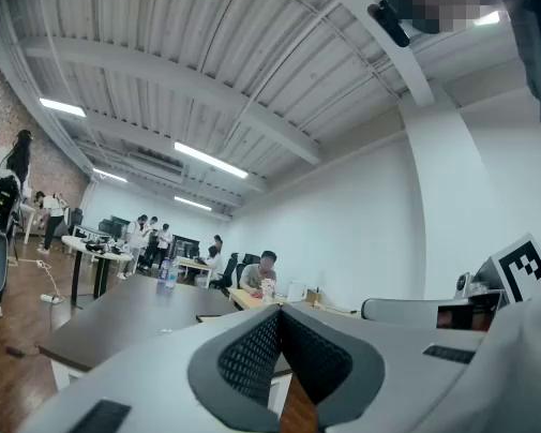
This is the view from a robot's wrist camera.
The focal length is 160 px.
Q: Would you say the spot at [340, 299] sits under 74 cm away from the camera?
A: Nope
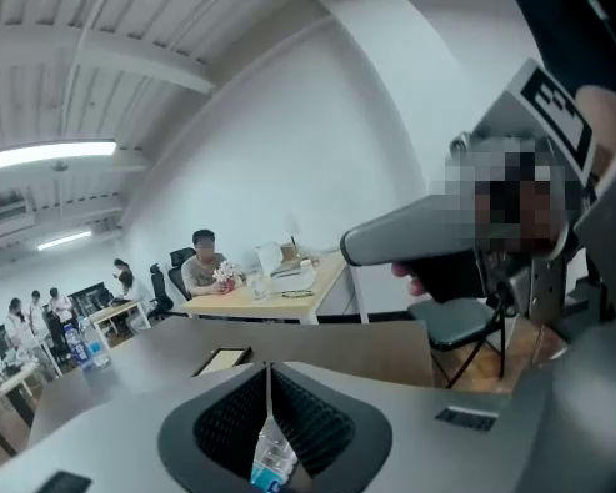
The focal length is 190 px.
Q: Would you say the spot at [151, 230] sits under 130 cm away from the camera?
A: Nope
